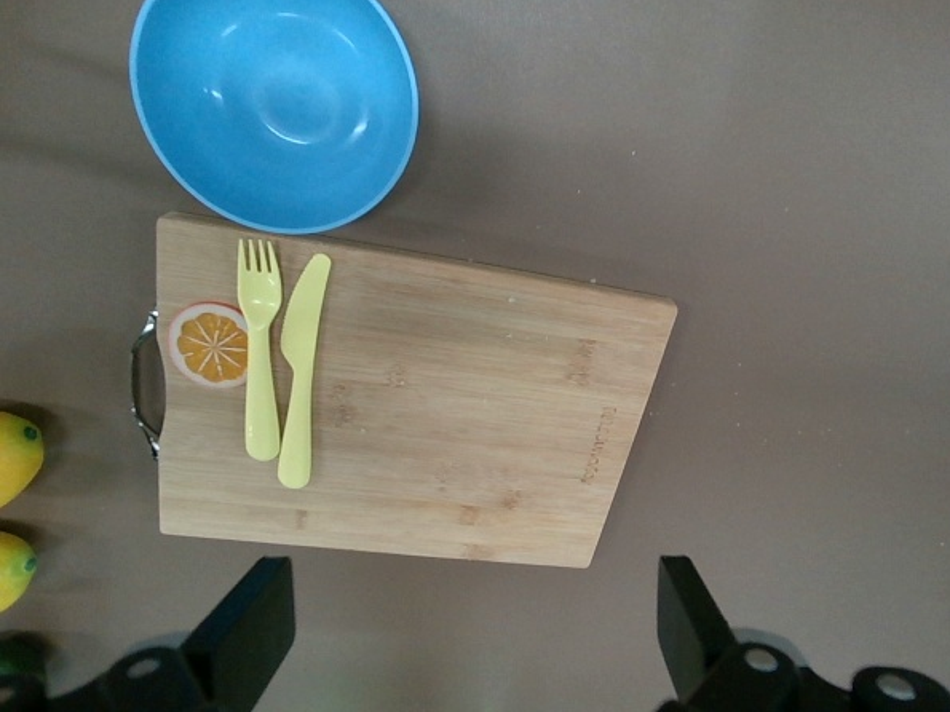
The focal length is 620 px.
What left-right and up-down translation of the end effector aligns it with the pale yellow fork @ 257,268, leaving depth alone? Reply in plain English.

Shift it 14.6 centimeters to the left and 8.4 centimeters up.

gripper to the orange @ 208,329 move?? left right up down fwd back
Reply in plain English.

Roughly 18.2 centimeters to the left, 4.7 centimeters up and 22.4 centimeters forward.

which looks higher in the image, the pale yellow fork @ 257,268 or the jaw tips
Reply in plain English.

In the image, the pale yellow fork @ 257,268 appears higher than the jaw tips.

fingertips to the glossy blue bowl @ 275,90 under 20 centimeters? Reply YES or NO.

NO.

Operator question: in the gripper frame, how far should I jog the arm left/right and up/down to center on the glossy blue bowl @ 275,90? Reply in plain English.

To center the glossy blue bowl @ 275,90 on the tool axis, the gripper moves 12.0 centimeters to the left and 18.0 centimeters up.

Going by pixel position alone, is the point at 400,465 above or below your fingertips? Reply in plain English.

In the camera image, the point at 400,465 is above the fingertips.

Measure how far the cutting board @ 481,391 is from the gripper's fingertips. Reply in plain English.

The cutting board @ 481,391 is 26.7 centimeters away.

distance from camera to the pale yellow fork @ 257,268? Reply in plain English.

37.2 centimeters, roughly.

